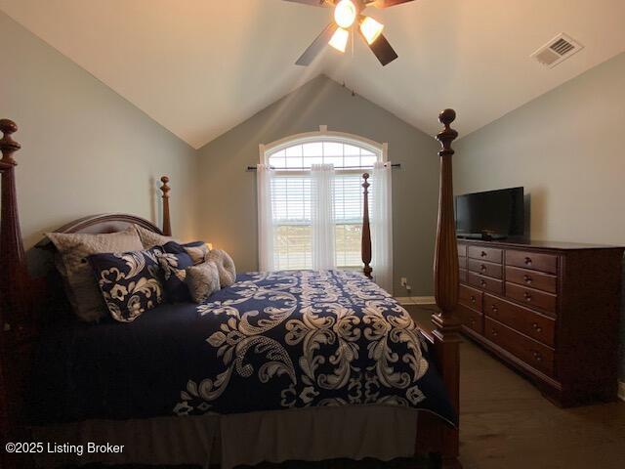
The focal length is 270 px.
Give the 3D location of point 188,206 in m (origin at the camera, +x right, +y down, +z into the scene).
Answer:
(-1.58, -0.36, 3.41)

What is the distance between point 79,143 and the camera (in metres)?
1.75

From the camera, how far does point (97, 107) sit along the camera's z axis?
75.2 inches

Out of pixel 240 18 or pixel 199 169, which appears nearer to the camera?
pixel 240 18

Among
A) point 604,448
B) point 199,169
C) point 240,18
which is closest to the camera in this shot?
point 604,448

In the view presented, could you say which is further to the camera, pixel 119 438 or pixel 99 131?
pixel 99 131

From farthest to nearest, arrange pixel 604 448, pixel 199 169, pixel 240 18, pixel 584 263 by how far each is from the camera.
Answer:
pixel 199 169
pixel 240 18
pixel 584 263
pixel 604 448

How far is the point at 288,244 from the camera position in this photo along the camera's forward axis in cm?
389

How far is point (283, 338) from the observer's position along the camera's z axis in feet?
3.97

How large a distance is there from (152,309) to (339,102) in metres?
3.54

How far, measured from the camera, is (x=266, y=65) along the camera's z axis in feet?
9.20

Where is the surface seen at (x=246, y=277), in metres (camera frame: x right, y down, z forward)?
(-0.58, 0.38, 2.35)

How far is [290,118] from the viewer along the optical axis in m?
3.80

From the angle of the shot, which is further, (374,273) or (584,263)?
(374,273)

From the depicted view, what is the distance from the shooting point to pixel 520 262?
6.82 feet

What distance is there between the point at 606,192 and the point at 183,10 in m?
3.24

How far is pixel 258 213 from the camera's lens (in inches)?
148

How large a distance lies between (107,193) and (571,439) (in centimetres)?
336

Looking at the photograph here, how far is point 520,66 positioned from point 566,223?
136 cm

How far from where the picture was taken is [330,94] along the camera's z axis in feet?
12.5

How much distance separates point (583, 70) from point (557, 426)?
8.16 feet

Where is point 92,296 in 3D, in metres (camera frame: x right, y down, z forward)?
(-1.07, 0.30, 1.30)

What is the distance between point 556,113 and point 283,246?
3.21 m
